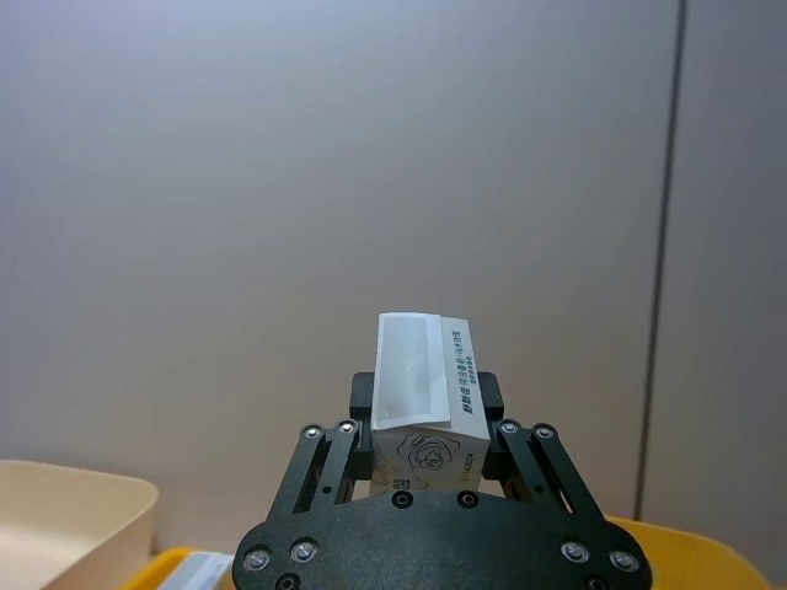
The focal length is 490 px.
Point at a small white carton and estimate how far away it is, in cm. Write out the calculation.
Pixel: (431, 433)
Edges: (373, 403), (482, 403)
Size in pixels = 482 − 373 = 109 px
True size ≈ 3.4 cm
Depth = focal length × true size ÷ size in pixels = 490 × 3.4 ÷ 109 = 15.3 cm
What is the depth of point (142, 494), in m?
0.485
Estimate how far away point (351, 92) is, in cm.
44.1
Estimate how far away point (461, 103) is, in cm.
42.3
